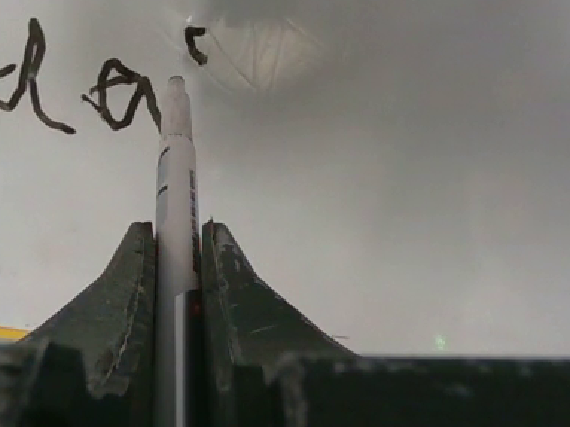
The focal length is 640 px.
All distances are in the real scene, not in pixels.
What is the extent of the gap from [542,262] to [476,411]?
23.3cm

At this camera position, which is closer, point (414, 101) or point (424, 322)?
point (414, 101)

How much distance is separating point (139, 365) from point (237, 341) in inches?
0.50

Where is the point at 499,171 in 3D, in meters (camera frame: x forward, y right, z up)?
(0.228, 0.071, 0.015)

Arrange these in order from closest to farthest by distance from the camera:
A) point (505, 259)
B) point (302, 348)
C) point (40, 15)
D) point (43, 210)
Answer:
1. point (302, 348)
2. point (40, 15)
3. point (43, 210)
4. point (505, 259)

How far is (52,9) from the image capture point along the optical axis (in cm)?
18.5

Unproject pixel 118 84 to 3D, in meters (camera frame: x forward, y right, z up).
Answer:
(0.201, -0.054, 0.042)

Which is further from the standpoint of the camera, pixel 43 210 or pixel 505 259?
pixel 505 259

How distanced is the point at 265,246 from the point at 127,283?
14.3cm

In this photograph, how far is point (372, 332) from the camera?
274mm

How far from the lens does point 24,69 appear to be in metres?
0.196

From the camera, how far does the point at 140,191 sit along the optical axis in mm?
227

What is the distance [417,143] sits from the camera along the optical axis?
0.719ft

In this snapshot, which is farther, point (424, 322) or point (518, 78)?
point (424, 322)

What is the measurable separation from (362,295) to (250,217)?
0.189 ft

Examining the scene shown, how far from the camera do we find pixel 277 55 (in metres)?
0.198

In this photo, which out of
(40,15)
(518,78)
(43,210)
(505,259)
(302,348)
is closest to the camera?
(302,348)

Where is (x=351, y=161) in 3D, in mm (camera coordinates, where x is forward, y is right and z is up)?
(223, 22, 18)

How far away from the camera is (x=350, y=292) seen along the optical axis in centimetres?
26.0

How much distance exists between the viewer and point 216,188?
22.8 centimetres

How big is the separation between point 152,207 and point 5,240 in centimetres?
6.2

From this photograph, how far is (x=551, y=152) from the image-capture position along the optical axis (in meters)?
0.223

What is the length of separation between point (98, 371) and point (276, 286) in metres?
0.190
